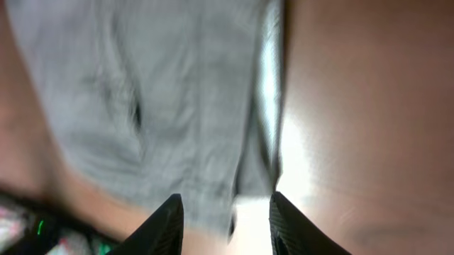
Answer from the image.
Prompt: how far till the fingertips are even with the grey cloth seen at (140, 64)
No need to be exact.
Response: That'd be 7 in.

Prompt: What's the left-right separation from the fingertips to the grey cloth? No need to be exact.
Response: It comes to 3 in to the left.

